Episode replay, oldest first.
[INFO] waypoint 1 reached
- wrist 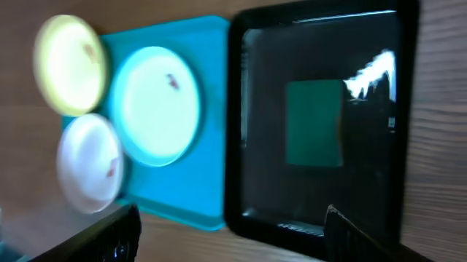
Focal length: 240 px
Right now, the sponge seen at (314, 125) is one hundred eighty-eight millimetres from the gripper tips.
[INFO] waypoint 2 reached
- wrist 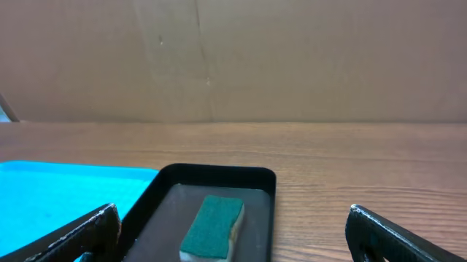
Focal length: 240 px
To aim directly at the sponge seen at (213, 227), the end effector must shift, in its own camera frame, down.
